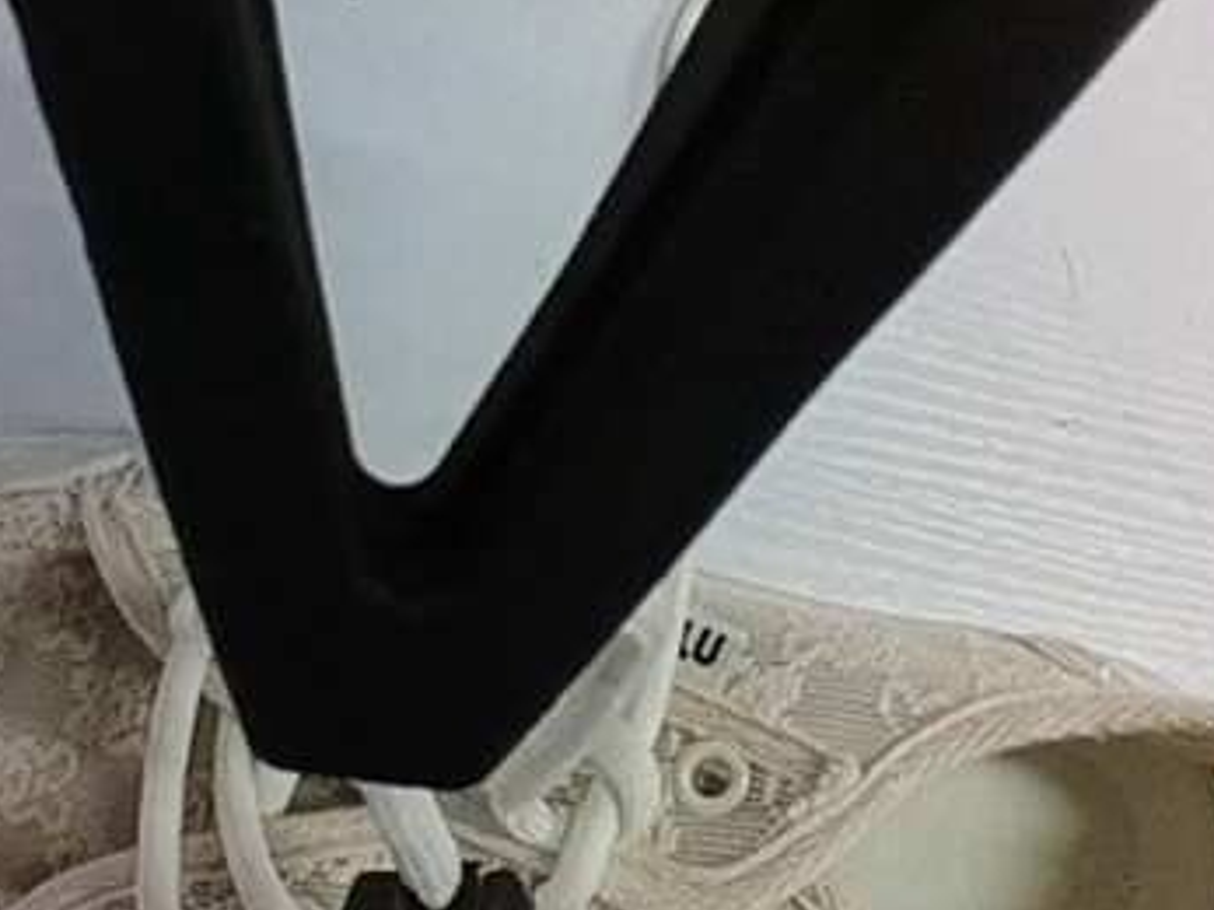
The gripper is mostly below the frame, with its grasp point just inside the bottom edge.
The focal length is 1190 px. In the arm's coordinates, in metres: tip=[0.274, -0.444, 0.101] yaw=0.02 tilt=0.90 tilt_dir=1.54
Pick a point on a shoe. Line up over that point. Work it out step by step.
Shoe: at (935, 887)
Where the gripper would land: (422, 879)
Error right in the picture ~ 0.071 m
Error up in the picture ~ -0.005 m
Picture right, in the arm's axes = (cos(yaw), sin(yaw)) = (cos(0.02), sin(0.02)) = (1.000, 0.020)
Picture up, in the arm's axes = (-sin(yaw), cos(yaw)) = (-0.020, 1.000)
Move = error right * picture right + error up * picture up = 0.071 * (1.000, 0.020) + (-0.005) * (-0.020, 1.000) = (0.071, -0.004) m
Target = tip + move = (0.274, -0.444) + (0.071, -0.004) = (0.345, -0.448) m
Length of the move = sqrt(0.071**2 + (-0.004)**2) = 0.071 m
Lined up before the move (within 0.02 m)? 0.071 >= 0.02, so no
